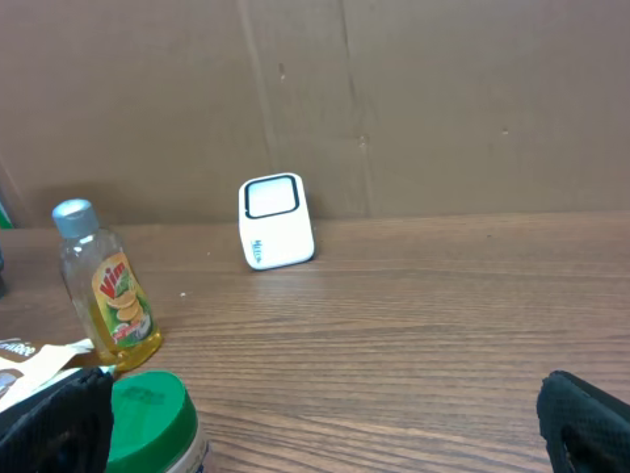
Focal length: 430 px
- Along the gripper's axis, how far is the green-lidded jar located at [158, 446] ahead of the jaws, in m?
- 0.086 metres
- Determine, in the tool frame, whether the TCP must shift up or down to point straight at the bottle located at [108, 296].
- down
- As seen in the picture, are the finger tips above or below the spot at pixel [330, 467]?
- above
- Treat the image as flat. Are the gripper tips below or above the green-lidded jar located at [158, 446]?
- above
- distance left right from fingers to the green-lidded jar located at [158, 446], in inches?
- 3.8 inches left
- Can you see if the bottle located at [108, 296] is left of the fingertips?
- yes
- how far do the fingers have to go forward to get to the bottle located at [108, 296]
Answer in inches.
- 9.8 inches
